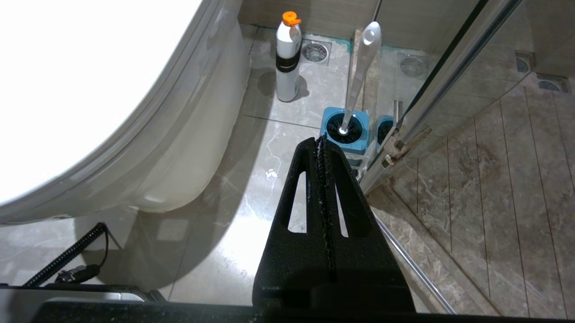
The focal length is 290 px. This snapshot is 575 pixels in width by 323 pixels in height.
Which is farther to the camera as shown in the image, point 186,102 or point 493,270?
point 493,270

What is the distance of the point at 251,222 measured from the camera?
71.0 centimetres

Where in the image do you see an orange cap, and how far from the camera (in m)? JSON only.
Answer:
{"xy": [290, 18], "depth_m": 0.614}

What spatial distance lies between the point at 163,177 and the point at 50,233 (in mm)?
381

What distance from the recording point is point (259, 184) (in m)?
0.748

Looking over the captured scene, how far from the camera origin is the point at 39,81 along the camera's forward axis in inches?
12.93

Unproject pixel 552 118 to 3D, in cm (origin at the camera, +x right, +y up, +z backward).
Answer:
(78.9, 12.6, -83.0)

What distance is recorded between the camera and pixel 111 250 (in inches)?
26.68

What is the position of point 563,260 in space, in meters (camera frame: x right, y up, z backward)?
(0.653, -0.236, -0.659)

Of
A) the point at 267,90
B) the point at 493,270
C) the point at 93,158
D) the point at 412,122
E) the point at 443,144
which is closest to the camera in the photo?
the point at 93,158

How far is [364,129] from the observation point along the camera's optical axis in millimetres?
619

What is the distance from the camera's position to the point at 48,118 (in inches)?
12.28

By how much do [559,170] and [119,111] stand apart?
1036 millimetres

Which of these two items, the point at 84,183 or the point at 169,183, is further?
the point at 169,183

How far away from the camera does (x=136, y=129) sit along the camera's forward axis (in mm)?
344

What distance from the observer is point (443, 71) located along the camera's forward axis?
307mm

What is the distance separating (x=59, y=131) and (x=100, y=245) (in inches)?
19.17

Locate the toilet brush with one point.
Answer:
(360, 71)

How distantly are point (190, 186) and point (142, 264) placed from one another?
21.3cm
